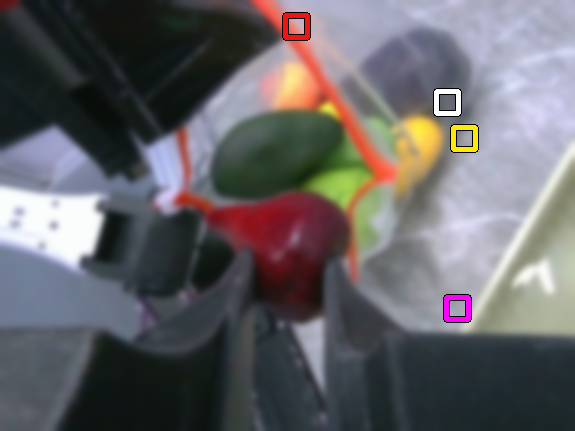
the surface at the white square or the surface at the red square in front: the surface at the red square
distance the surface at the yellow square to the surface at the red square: 24.1 centimeters
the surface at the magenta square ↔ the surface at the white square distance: 18.0 centimeters
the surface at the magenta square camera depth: 32.0 centimeters
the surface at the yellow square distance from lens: 35.0 centimeters
